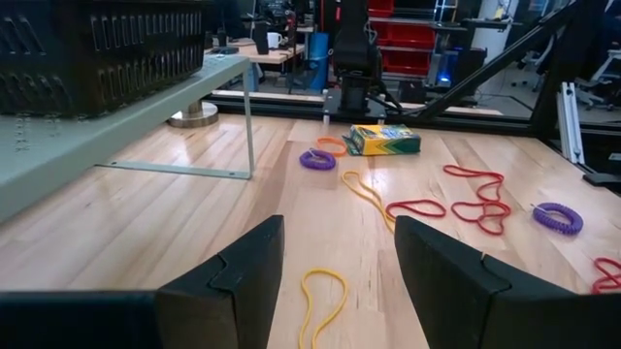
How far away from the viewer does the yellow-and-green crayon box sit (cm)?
49.3 cm

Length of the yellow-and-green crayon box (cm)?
10.9 cm

